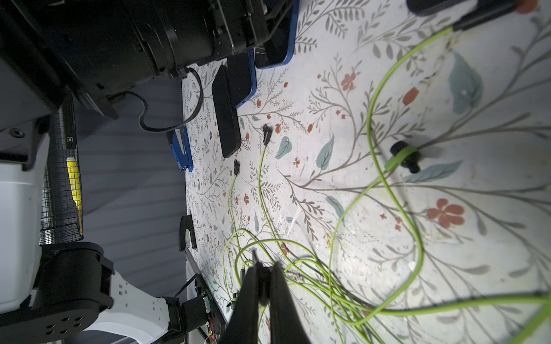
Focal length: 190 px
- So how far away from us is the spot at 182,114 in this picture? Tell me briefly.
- Looks like 28 inches.
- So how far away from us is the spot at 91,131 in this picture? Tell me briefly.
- Looks like 23 inches.
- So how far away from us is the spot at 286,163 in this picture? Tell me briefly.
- Looks like 9 inches.
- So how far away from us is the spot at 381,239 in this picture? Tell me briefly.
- Looks like 6 inches.
